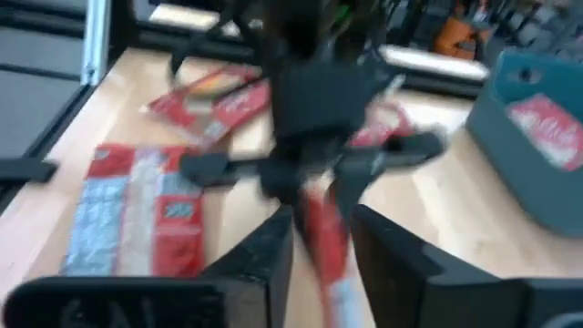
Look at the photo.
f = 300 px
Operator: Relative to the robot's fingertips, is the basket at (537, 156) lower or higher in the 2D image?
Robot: In the 2D image, the basket at (537, 156) appears higher than the robot's fingertips.
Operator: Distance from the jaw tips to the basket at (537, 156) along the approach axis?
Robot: Roughly 23.8 cm ahead of the tips.
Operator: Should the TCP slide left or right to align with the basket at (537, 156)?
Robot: Right!
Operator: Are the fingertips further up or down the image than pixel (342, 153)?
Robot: In the image, the fingertips appear further down.
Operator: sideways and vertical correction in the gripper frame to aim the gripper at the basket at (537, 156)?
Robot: It's 28.4 cm to the right and 5.7 cm down.
